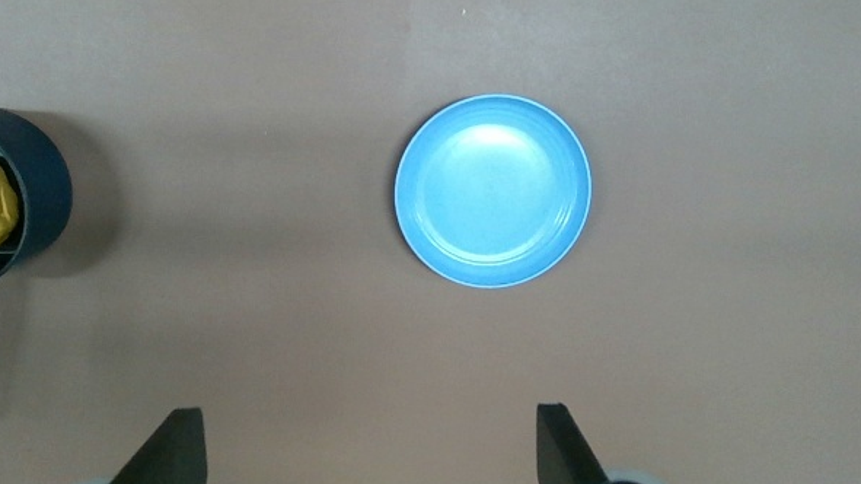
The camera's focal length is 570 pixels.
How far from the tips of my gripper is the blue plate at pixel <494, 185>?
around 436 millimeters
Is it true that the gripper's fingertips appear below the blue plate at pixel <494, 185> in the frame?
yes
